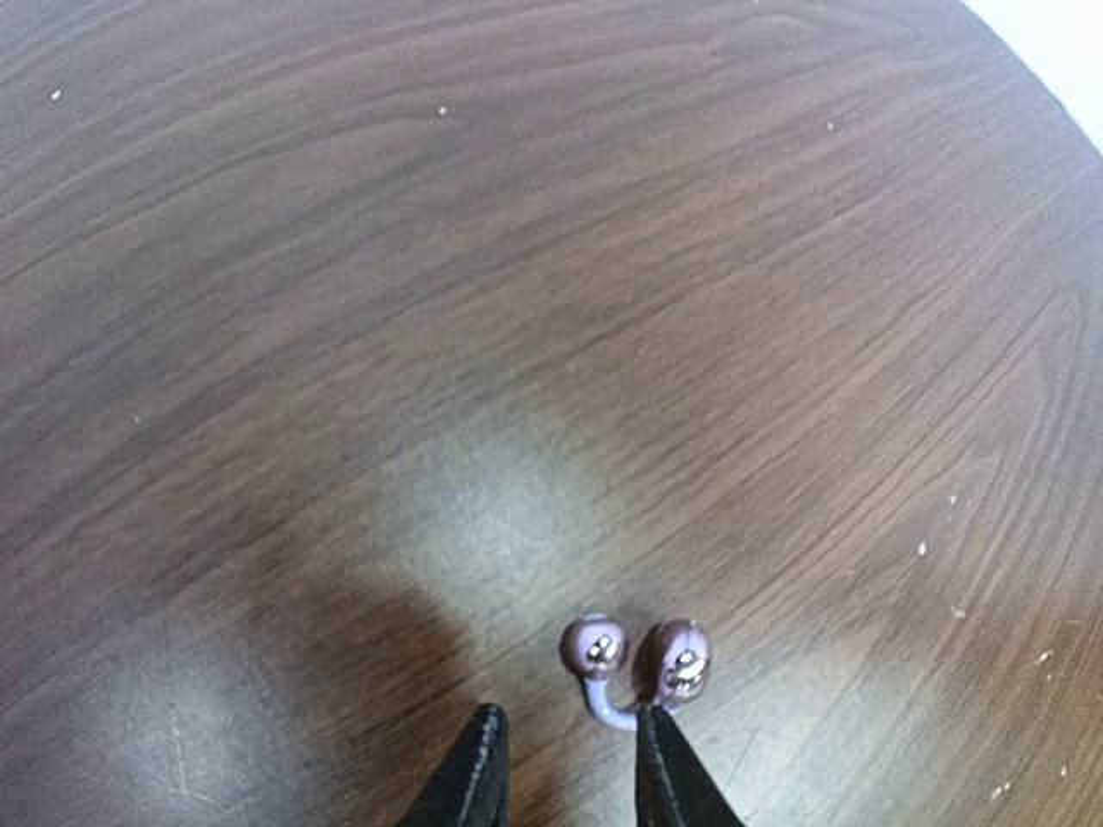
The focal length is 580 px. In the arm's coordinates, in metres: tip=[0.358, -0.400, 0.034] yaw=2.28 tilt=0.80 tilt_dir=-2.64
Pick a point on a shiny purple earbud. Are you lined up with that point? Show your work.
Shiny purple earbud: pixel (595, 641)
Where the gripper would land if lowered vertically: (551, 716)
Gap right in the image ~ 0.009 m
Gap up in the image ~ 0.016 m
Image right, in the arm's axes = (cos(yaw), sin(yaw)) = (cos(2.28), sin(2.28)) = (-0.651, 0.759)
Image up, in the arm's axes = (-sin(yaw), cos(yaw)) = (-0.759, -0.651)
Move = gap right * image right + gap up * image up = 0.009 * (-0.651, 0.759) + 0.016 * (-0.759, -0.651) = (-0.018, -0.004) m
New position = tip + move = (0.358, -0.400) + (-0.018, -0.004) = (0.340, -0.404) m
Length of the move = sqrt((-0.018)**2 + (-0.004)**2) = 0.018 m
Lined up (within 0.02 m)? 0.018 < 0.02, so yes
